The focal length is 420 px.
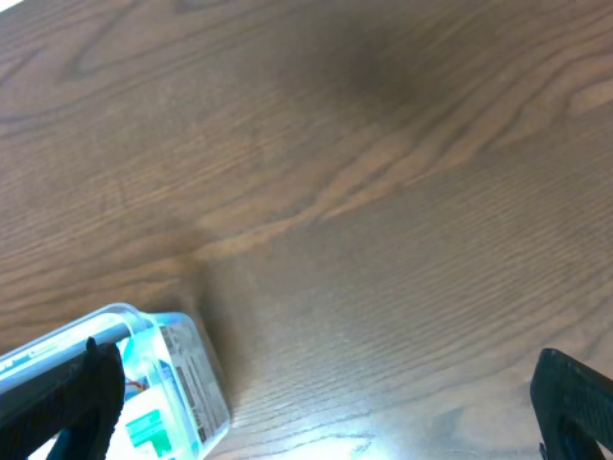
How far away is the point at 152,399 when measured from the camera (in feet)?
0.99

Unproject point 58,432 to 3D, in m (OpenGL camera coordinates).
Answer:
(-0.042, -0.034, -0.072)

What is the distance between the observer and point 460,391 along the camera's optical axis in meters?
0.32

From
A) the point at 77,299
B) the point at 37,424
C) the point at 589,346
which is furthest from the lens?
the point at 77,299

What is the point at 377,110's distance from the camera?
0.36 m

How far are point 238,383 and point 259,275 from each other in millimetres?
95

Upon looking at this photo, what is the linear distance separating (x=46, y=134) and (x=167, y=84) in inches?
5.41

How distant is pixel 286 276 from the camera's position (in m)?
0.36

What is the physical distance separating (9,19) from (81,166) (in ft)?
0.64

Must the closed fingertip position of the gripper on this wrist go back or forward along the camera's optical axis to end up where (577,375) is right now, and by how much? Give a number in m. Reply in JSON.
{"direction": "back", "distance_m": 0.017}

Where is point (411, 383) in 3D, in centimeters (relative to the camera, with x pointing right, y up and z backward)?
(8.5, -12.4, -33.0)

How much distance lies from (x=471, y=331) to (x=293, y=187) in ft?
0.63

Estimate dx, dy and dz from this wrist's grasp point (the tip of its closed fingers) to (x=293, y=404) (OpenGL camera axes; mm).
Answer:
(-15, -111, -252)

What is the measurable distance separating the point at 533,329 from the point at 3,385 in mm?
385

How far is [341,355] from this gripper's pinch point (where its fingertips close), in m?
0.26

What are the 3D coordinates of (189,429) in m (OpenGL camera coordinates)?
(-0.084, -0.145, -0.304)

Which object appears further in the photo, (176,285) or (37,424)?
(176,285)

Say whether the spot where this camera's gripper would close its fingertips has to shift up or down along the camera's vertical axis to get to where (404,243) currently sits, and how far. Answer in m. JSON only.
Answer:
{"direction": "up", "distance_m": 0.023}

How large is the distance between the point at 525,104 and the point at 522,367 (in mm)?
214

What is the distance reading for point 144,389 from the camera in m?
0.30

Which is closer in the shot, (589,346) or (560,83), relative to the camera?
(589,346)

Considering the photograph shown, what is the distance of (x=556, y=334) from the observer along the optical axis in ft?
1.02

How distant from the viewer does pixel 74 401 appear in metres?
0.07

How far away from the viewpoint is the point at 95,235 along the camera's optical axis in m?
0.40

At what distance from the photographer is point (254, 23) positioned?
39.6cm

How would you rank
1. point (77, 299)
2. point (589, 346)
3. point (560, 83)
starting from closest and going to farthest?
point (589, 346) < point (560, 83) < point (77, 299)

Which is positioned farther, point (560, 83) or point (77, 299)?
point (77, 299)
